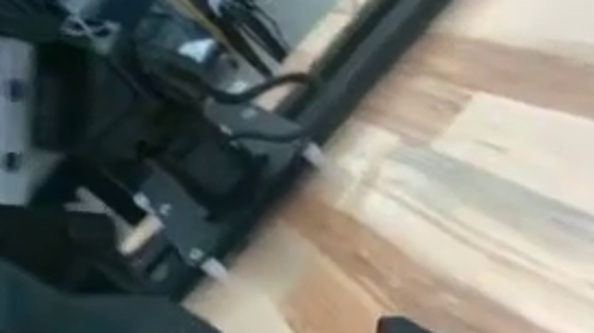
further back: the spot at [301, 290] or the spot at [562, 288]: spot at [301, 290]
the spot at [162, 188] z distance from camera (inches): 20
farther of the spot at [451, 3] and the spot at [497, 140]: spot at [451, 3]
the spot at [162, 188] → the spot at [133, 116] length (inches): 3
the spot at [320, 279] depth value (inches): 16
